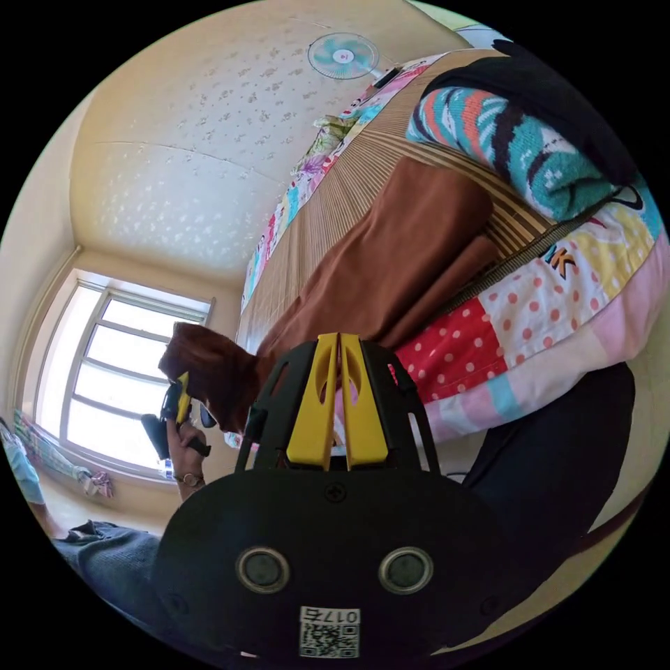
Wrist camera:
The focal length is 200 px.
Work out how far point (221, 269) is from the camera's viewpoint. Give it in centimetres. 208.1 centimetres
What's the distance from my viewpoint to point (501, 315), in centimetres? 14.4 centimetres
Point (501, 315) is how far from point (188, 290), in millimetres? 2752 millimetres
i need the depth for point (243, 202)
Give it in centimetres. 145.4 centimetres
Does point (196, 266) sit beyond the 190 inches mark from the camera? No
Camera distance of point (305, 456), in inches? 2.3 inches
